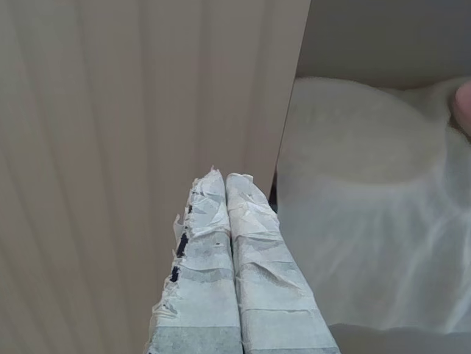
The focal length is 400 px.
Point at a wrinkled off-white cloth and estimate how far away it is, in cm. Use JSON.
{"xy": [430, 229], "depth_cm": 47.0}
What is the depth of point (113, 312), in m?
0.550
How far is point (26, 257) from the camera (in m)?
0.462
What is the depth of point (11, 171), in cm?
37.2
